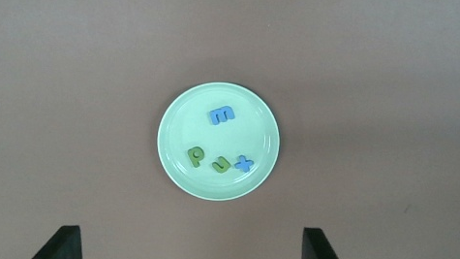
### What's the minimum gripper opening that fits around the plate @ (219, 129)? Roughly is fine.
Just about 8 inches.

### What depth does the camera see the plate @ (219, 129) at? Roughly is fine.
25 inches, roughly.

